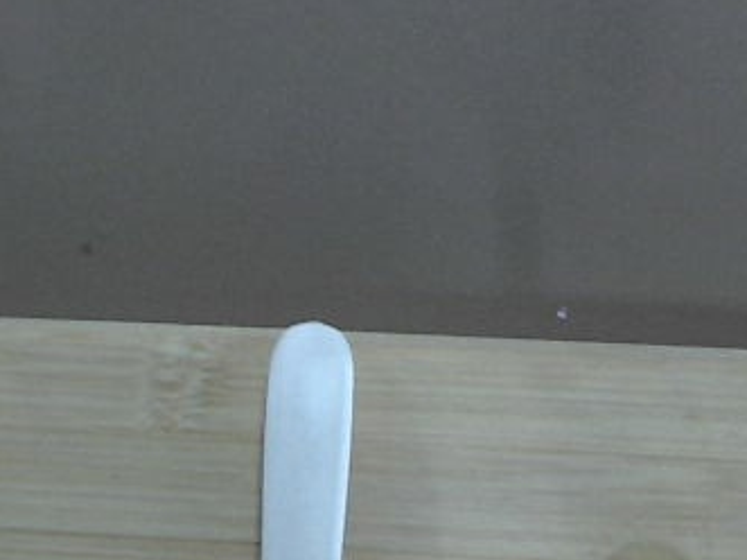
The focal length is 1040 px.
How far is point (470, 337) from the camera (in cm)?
23.0
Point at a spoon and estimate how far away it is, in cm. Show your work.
Location: (310, 382)
Edge pixels: (263, 512), (344, 515)
Apparent size = sqrt((344 - 263)^2 + (515 - 512)^2) = 81 px
Actual size ≈ 1.6 cm
Distance = focal length * actual size / apparent size = 1040 * 1.6 / 81 = 20.5 cm
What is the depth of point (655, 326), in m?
0.229
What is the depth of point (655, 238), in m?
0.229
